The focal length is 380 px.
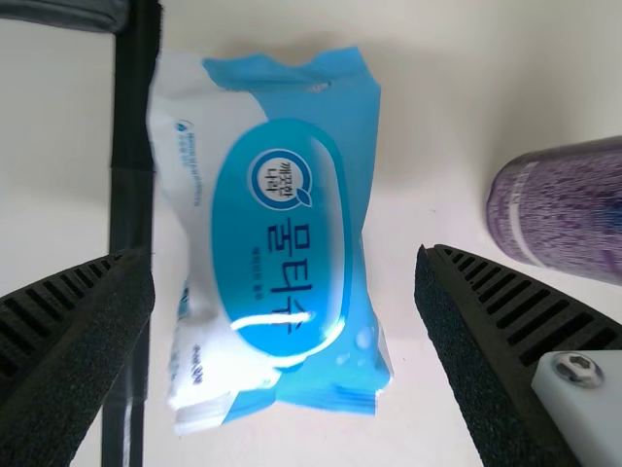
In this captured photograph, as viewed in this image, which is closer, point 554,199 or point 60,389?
point 60,389

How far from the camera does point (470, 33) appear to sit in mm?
185

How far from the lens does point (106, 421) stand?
0.174 m

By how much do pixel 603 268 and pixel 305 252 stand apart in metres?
0.102

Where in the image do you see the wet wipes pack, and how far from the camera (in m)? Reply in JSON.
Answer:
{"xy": [282, 233], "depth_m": 0.120}

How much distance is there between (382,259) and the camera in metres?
0.186

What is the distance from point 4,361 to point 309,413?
0.146 m

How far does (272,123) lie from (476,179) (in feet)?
0.385

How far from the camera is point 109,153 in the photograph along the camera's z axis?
167 mm

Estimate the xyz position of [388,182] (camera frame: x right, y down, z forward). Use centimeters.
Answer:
(3.7, -2.4, 18.4)

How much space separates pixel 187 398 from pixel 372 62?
0.531 ft

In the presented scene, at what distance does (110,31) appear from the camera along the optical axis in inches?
6.38

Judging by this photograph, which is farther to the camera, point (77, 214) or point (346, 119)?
point (77, 214)

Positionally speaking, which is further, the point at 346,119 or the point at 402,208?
the point at 402,208

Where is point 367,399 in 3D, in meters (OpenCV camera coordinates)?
(0.022, 0.065, 0.149)

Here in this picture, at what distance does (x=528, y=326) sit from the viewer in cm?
7.7

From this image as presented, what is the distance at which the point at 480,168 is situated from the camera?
190mm

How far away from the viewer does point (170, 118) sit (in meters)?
0.126
